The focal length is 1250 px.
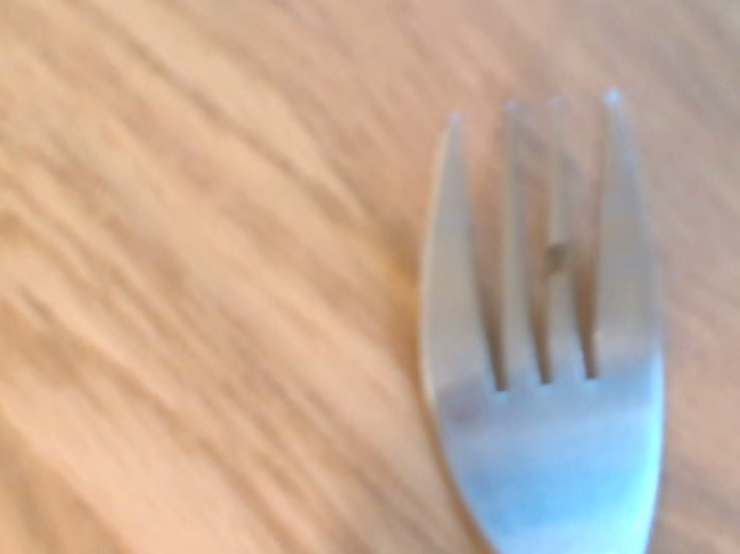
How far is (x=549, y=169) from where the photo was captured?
0.523 ft

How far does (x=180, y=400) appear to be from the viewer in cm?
15.8

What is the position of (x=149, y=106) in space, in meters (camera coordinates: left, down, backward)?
(0.028, -0.022, -0.157)

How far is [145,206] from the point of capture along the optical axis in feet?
0.52

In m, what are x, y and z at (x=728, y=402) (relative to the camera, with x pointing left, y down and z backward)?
(-0.044, 0.015, -0.160)

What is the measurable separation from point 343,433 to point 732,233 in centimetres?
5.5

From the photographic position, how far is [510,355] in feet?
0.52

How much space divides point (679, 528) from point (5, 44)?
0.342 feet

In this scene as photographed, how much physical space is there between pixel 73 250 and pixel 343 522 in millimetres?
48

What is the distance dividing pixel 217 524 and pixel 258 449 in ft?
0.04

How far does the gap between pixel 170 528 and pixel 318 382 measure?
26mm

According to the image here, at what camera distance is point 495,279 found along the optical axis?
0.521 feet

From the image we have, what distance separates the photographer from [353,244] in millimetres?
158

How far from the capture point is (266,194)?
0.519 feet

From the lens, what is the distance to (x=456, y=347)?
6.19 inches

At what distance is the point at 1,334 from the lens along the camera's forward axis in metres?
0.16

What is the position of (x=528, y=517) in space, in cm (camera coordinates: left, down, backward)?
(-1.9, 2.9, -15.5)
